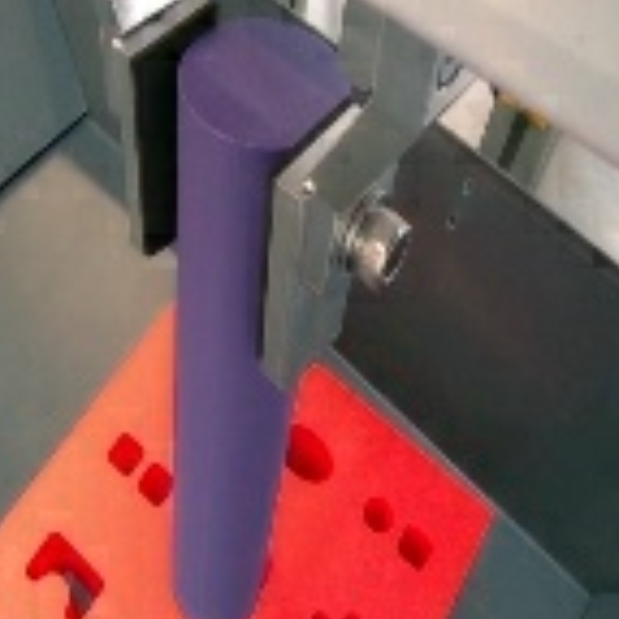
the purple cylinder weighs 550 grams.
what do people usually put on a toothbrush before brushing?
toothpaste

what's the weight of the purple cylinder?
550 grams

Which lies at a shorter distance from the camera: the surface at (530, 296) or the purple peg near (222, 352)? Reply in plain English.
Between the purple peg near (222, 352) and the surface at (530, 296), the nearer to the camera turns out to be the purple peg near (222, 352).

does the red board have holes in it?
yes, it has several holes cut into it.

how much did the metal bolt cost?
i can't tell what the bolt cost from a photo.

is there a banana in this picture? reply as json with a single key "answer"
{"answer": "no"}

